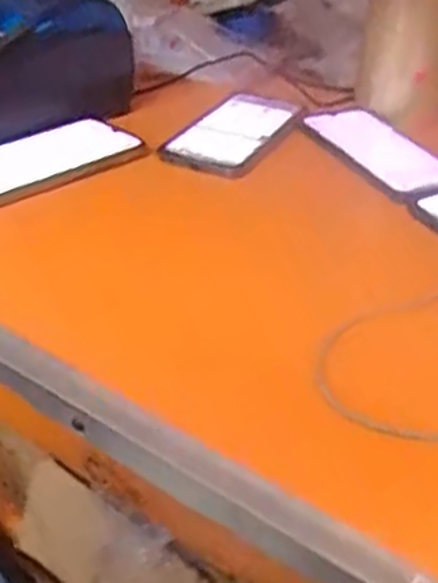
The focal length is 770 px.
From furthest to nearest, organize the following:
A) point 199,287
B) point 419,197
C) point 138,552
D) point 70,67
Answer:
1. point 199,287
2. point 138,552
3. point 70,67
4. point 419,197

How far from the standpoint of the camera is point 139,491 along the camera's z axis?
0.402 meters

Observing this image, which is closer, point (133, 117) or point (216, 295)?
point (133, 117)

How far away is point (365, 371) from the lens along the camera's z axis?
0.722m

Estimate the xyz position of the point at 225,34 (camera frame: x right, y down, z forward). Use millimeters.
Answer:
(9, -304, 942)

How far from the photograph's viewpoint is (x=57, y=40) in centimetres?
67.0

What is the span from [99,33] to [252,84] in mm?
205

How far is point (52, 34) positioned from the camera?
2.195 ft

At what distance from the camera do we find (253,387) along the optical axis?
102.0 cm

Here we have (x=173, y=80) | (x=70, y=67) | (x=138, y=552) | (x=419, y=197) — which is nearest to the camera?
(x=419, y=197)

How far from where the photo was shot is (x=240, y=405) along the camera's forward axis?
1047mm

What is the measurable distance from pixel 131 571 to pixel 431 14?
62.4 cm

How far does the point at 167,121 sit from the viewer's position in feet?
2.710

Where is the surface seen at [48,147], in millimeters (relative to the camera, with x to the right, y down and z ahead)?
(-150, -127, 710)

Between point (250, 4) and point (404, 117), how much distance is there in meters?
0.279

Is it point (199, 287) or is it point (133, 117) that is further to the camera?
point (199, 287)

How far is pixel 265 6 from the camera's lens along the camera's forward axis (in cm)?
97.2

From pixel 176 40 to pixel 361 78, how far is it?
0.214m

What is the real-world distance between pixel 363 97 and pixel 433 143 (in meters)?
0.095

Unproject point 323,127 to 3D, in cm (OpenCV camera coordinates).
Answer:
(10.1, -15.7, 75.0)

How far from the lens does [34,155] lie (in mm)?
710

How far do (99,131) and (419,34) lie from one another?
0.315 meters

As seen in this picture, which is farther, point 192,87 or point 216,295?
point 216,295
